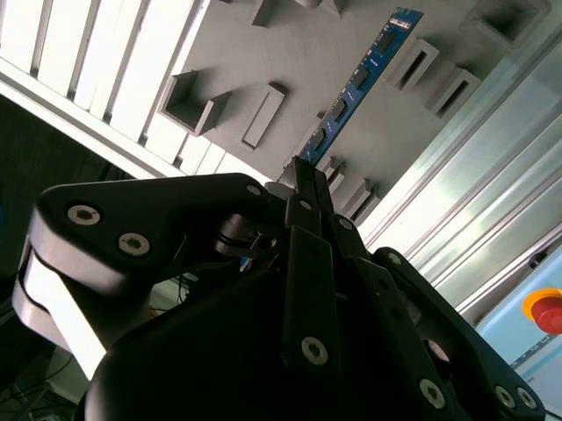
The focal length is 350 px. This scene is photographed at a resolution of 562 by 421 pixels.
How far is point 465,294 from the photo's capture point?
1.116 ft

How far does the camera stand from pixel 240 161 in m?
0.327

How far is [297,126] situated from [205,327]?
9.75 inches

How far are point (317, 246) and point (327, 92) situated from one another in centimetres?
21.0

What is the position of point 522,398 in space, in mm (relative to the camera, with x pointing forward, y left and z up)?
(82, -58, -45)

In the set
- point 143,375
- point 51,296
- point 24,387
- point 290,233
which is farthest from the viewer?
point 24,387

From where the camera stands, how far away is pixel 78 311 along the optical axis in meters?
0.067

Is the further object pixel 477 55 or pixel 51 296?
pixel 477 55

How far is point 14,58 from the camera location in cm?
32.4

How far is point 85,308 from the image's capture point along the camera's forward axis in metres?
0.068

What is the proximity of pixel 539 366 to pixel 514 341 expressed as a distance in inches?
1.63

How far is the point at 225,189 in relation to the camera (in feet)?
0.347

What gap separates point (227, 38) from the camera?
275mm

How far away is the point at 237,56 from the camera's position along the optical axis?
0.918 ft

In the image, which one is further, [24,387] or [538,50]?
[24,387]

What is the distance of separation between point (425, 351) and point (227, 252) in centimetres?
6.0

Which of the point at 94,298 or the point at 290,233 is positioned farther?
the point at 290,233

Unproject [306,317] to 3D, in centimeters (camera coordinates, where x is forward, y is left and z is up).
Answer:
(7.2, -0.5, -2.3)

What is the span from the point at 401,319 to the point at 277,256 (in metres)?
0.036

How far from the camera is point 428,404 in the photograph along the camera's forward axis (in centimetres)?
6.1

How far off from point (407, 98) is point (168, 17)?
8.04 inches

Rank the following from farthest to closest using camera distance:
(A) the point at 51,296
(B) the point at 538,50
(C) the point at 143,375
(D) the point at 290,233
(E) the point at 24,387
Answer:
(E) the point at 24,387 → (B) the point at 538,50 → (D) the point at 290,233 → (A) the point at 51,296 → (C) the point at 143,375

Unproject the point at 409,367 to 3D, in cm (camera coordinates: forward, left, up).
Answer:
(6.8, -2.6, -3.1)
